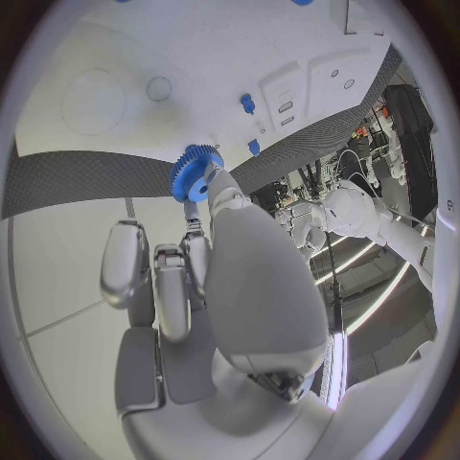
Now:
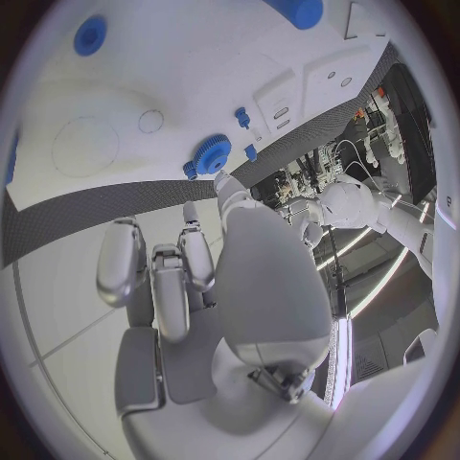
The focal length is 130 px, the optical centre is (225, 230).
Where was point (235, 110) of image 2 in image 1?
[240, 95]
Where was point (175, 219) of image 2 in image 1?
[174, 218]
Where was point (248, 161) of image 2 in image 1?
[252, 158]
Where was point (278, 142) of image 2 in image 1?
[281, 143]
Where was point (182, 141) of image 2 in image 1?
[187, 118]
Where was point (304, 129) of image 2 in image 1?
[308, 134]
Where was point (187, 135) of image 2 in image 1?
[192, 113]
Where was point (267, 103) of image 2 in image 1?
[272, 93]
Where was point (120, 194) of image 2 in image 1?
[119, 166]
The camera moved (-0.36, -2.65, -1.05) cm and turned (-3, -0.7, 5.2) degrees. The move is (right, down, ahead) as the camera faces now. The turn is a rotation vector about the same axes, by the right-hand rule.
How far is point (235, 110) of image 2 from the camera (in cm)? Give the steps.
In image 1: (240, 95)
Lens distortion: too large to triangulate
Depth ≈ 13.1 cm
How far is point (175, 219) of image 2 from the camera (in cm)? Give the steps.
In image 1: (174, 218)
Lens distortion: small
With the camera's turn undone = (174, 218) rotated by (3, 0.7, -5.2) degrees = (174, 216)
Parallax in y = 216 - 219 = -3 px, too small to triangulate
Depth ≈ 104.8 cm
